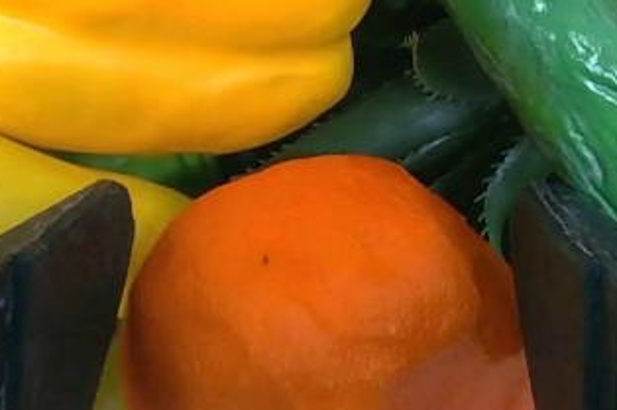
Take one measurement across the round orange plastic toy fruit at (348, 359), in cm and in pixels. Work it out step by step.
Physical size: about 6.3 cm
Edges: (122, 359), (525, 359)
Size in the image = 525 - 122 = 403 px
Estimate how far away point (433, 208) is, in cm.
13.5
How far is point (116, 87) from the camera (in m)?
0.147
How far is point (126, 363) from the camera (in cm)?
13.5
